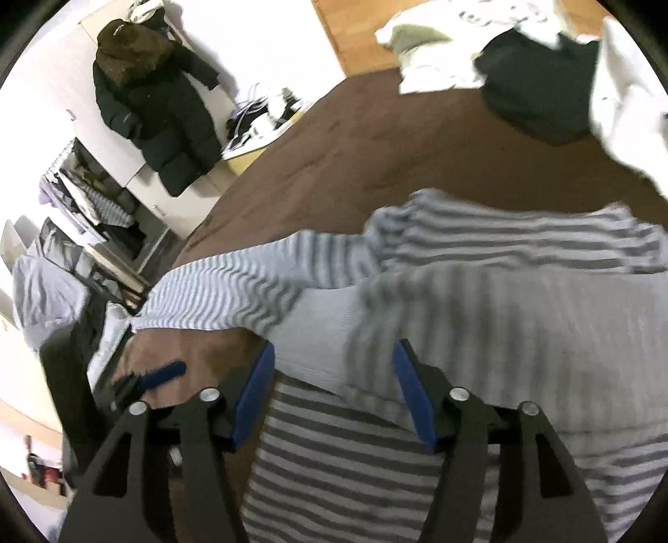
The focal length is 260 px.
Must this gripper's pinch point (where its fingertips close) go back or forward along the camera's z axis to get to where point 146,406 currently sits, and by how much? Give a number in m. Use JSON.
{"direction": "back", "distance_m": 0.069}

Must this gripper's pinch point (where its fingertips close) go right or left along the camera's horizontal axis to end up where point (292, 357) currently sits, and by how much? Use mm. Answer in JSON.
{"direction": "left", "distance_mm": 40}

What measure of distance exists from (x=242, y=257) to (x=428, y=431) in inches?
13.55

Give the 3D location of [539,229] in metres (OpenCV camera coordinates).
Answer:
(0.188, -0.045, 0.176)

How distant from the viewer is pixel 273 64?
962 mm

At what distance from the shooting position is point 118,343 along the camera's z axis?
51.9cm

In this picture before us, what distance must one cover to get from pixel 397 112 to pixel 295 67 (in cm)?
92.6

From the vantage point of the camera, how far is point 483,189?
266 mm

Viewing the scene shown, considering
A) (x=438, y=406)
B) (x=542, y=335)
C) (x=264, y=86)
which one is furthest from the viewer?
(x=264, y=86)

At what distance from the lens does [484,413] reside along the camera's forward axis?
6.1 centimetres

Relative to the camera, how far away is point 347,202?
35.2cm

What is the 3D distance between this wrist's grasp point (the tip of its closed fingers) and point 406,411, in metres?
0.07

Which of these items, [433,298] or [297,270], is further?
[297,270]

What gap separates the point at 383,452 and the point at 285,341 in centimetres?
14.2

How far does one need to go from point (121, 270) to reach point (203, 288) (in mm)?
1462

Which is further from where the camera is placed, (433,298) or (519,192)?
(519,192)

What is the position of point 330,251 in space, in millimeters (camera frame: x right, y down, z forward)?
(-3, -31, 285)

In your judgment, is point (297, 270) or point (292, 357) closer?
point (292, 357)

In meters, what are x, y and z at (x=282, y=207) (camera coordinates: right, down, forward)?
(-0.084, -0.119, 0.412)

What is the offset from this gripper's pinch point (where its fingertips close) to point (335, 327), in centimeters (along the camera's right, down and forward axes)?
(0.2, 0.9, 10.9)

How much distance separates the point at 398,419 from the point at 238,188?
55.1 cm

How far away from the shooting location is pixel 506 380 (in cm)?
12.0

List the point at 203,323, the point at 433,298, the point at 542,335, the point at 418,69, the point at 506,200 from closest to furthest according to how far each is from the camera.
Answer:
the point at 542,335 < the point at 433,298 < the point at 506,200 < the point at 203,323 < the point at 418,69

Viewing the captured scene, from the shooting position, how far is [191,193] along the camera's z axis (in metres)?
1.28

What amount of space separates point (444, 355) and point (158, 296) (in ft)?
1.67

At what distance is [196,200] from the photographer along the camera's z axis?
1326 mm

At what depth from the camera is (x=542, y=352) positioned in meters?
0.11
